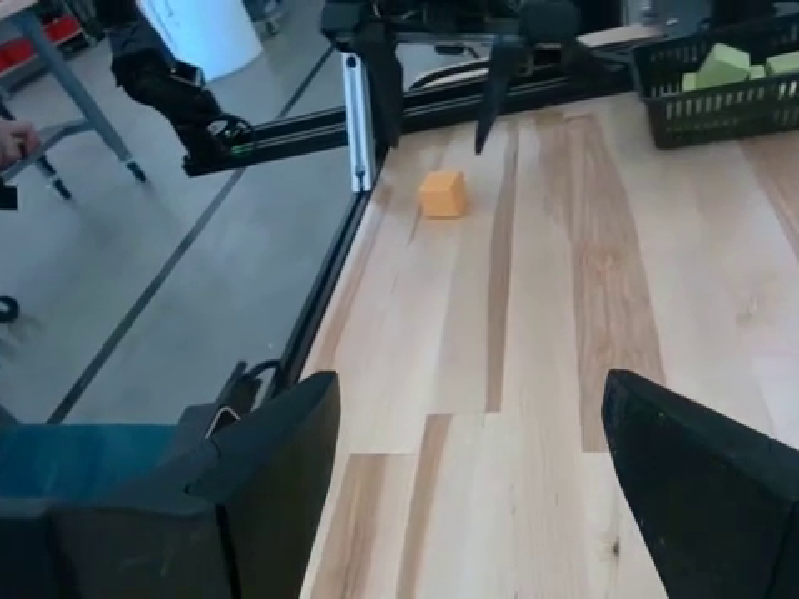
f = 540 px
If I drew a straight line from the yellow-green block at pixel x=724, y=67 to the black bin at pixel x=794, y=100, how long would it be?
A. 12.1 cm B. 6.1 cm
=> B.
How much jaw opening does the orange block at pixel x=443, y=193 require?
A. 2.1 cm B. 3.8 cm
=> B.
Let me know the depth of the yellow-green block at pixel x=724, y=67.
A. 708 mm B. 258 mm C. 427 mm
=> C.
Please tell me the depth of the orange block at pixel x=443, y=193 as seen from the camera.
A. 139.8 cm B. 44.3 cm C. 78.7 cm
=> B.
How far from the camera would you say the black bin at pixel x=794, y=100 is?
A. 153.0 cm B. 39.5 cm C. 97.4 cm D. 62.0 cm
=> B.
